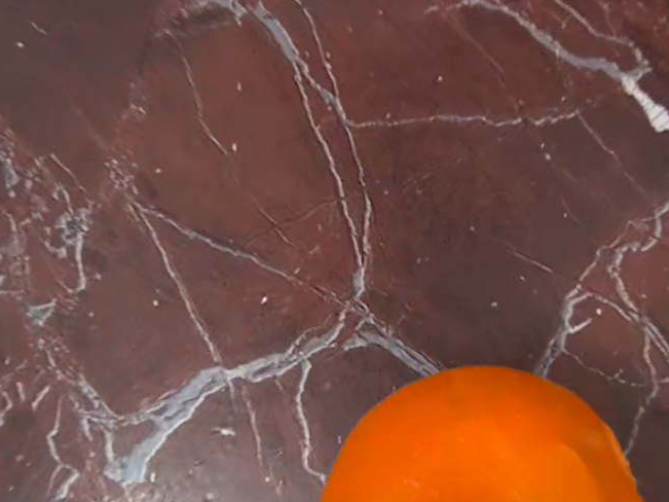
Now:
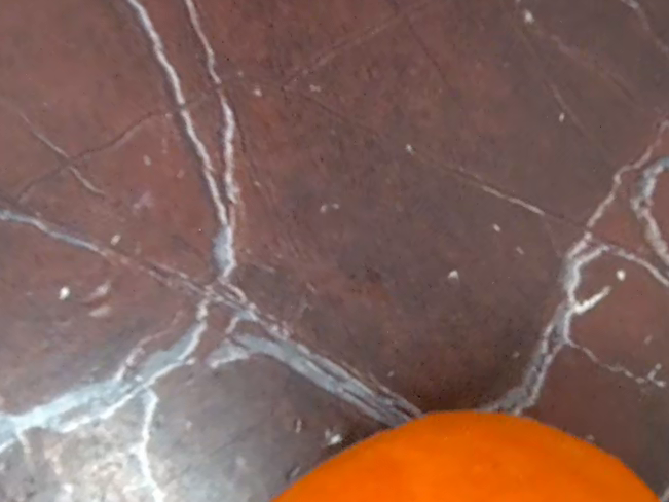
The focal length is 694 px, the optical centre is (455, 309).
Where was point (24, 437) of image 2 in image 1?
[231, 383]
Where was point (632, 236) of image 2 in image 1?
[606, 288]
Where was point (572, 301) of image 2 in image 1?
[567, 326]
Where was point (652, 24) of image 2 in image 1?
[623, 164]
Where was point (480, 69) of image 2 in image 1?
[517, 185]
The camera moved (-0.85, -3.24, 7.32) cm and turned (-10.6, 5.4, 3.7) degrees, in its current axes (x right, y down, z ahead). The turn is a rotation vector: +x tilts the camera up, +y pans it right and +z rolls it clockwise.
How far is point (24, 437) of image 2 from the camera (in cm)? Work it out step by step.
Same point in image 1: (231, 383)
Lens distortion: small, but non-square pixels can throw off triangulation
Depth by eye: about 11.8 cm
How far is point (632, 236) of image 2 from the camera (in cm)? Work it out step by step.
Same point in image 1: (606, 288)
Lens distortion: small
Without the rotation = (606, 288) rotated by (10.6, -5.4, -3.7) degrees = (535, 151)
Parallax in x = 535 - 632 = -97 px
Pixels from centre = 535 - 455 = 80 px
Depth = (focal length * move right - pixels from centre * move ahead) / parallax = (694 * (-0.85) - 80 * 7.32) / (-97) = (-589.9 - 585.6) / (-97) = -1175.5 / (-97) = 12.1 cm
